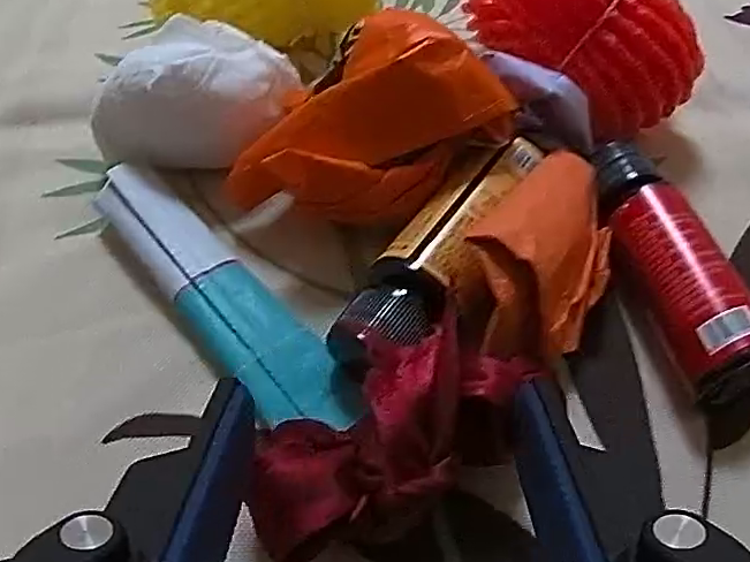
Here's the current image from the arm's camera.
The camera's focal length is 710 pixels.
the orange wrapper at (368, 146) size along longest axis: 2 inches
